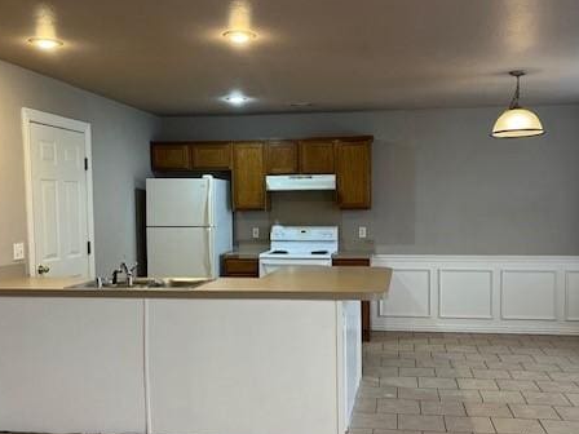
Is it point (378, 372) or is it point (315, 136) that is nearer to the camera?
point (378, 372)

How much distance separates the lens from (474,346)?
5.63 meters

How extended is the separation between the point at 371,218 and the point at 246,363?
325 centimetres

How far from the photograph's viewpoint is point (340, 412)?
3341 millimetres

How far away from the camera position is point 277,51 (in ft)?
12.4

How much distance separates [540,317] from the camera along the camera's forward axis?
6102mm

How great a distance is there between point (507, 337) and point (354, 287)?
3.31m

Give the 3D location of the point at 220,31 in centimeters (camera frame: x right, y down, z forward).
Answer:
(-38, -102, 335)

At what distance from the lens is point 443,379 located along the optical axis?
15.1 feet

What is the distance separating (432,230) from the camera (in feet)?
20.6

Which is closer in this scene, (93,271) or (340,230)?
(93,271)

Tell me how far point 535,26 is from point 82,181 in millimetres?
3521

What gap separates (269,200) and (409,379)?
2634 millimetres

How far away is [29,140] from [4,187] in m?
0.42

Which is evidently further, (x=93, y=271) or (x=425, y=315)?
(x=425, y=315)

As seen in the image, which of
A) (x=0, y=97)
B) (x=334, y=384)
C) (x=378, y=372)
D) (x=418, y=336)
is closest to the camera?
(x=334, y=384)

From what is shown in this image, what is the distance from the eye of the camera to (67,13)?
305 centimetres

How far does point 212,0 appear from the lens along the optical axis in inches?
112

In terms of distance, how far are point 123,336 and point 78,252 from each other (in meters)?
1.53

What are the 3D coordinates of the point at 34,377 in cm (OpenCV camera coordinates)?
(-155, 98, 366)

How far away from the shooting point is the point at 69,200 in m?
4.73

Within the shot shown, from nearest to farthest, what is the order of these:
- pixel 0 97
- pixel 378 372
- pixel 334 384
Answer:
pixel 334 384, pixel 0 97, pixel 378 372

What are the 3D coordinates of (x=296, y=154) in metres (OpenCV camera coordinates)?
(0.08, -0.64, 6.19)
